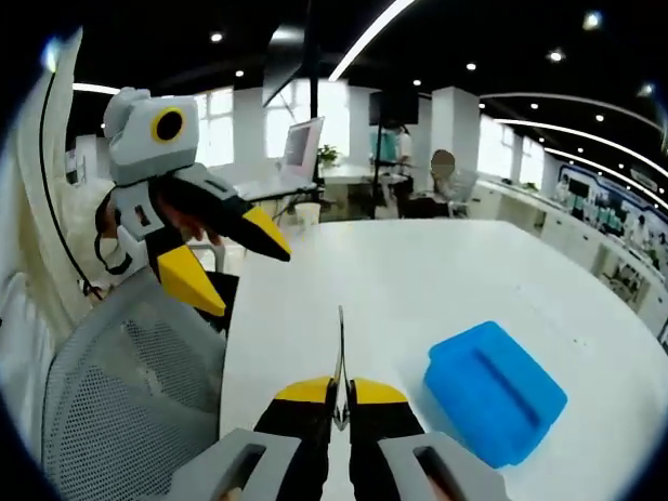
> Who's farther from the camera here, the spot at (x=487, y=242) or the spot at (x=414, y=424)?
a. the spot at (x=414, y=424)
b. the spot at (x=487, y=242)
b
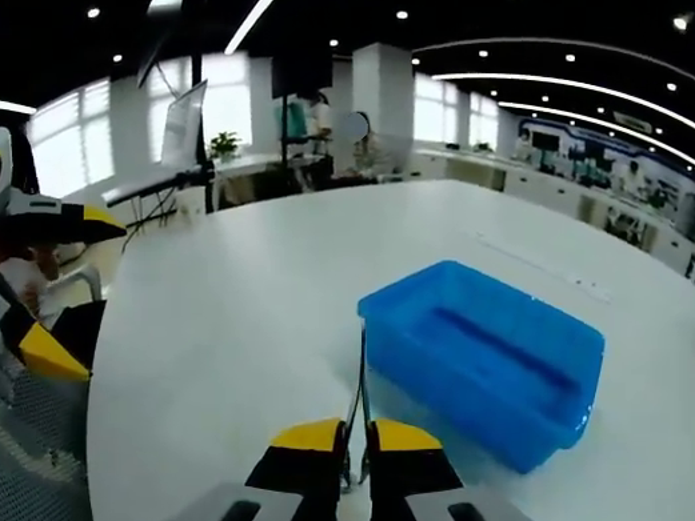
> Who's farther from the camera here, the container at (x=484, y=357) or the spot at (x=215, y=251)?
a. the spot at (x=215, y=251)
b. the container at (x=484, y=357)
a
